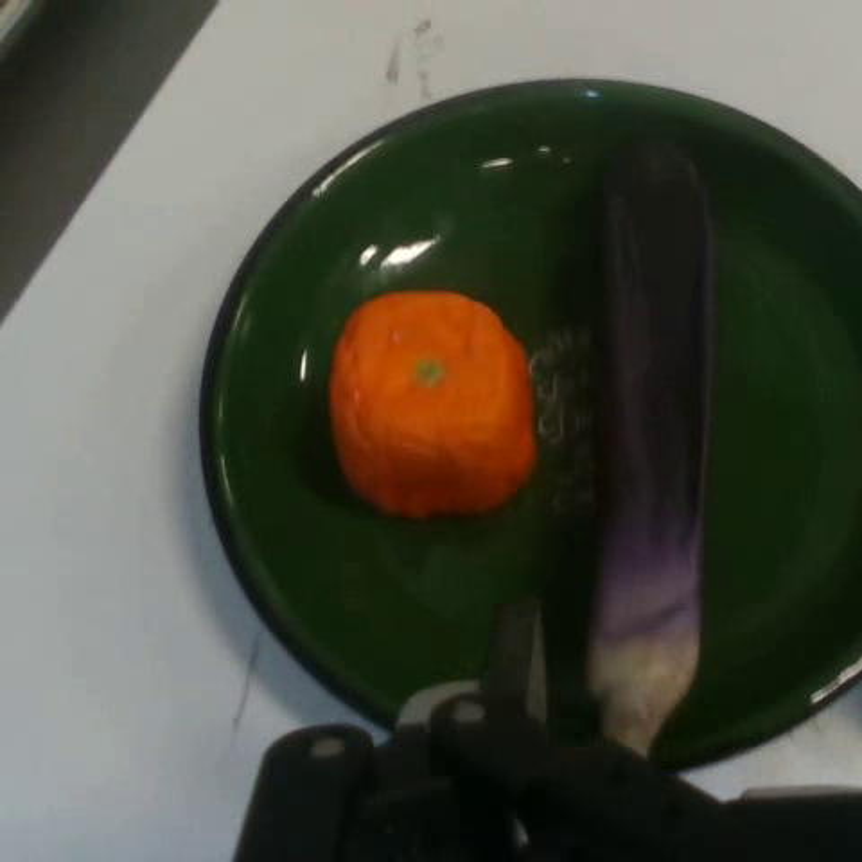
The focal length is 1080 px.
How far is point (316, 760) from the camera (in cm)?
11.9
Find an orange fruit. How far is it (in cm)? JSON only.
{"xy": [435, 404], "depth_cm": 29.1}
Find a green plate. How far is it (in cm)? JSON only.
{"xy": [844, 449], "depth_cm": 33.5}
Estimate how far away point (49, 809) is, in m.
0.291
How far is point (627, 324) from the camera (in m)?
0.319
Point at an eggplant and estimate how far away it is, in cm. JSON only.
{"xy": [649, 412], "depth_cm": 30.7}
